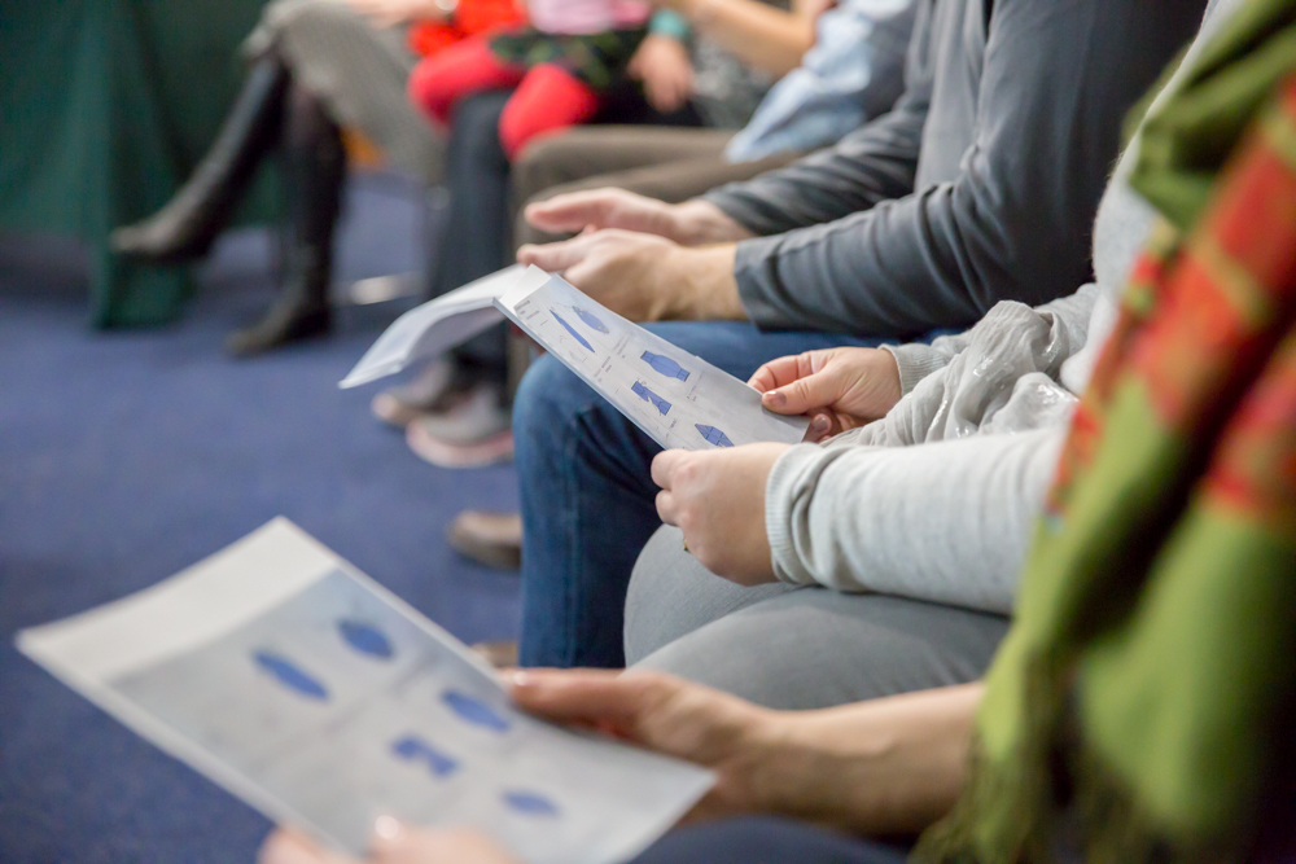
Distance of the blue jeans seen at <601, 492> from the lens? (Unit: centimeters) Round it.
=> 131 cm
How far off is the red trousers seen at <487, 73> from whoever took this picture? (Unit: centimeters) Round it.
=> 246 cm
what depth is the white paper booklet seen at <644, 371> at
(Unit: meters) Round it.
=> 1.14 m
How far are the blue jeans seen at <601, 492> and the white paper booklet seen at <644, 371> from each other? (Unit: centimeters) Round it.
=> 20 cm
